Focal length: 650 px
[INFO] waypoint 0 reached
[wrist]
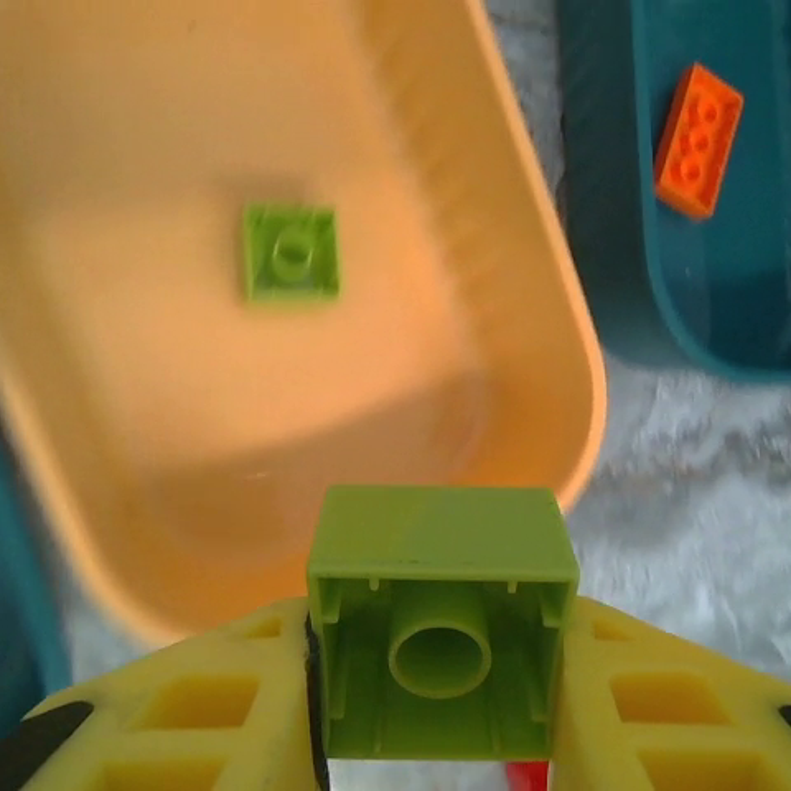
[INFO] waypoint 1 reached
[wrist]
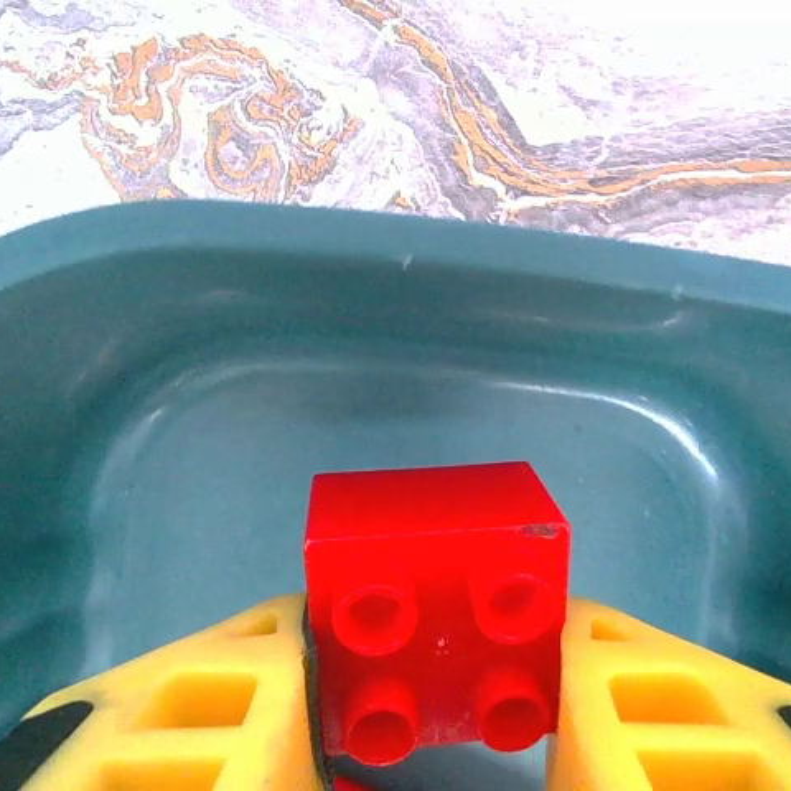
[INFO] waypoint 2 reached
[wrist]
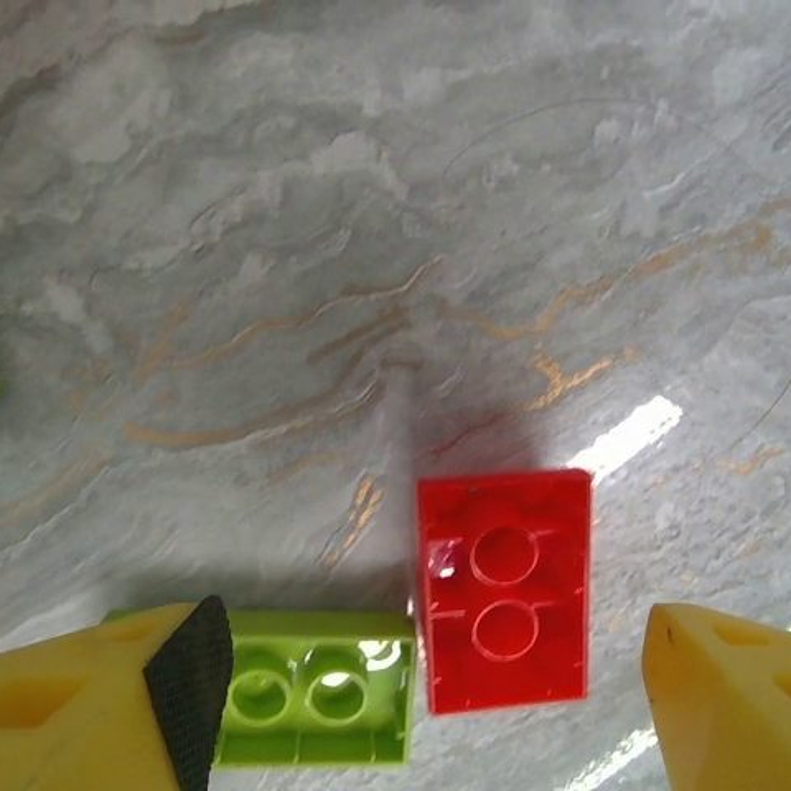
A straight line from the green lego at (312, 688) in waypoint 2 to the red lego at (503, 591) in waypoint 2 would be 45 millimeters long.
